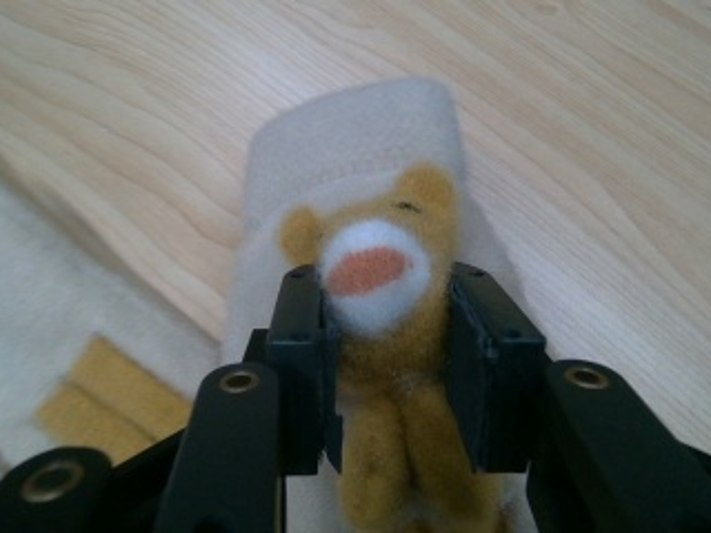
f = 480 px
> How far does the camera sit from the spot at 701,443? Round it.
Around 18 cm.
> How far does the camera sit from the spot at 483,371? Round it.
Around 7 cm.
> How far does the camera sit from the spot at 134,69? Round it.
Around 22 cm.
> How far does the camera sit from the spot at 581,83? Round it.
Around 22 cm.
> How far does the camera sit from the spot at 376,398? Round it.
Around 9 cm.
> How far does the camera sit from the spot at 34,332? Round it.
Around 16 cm.
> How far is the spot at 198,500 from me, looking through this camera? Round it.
About 5 cm.
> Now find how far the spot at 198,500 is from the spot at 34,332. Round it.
Straight line: 15 cm.
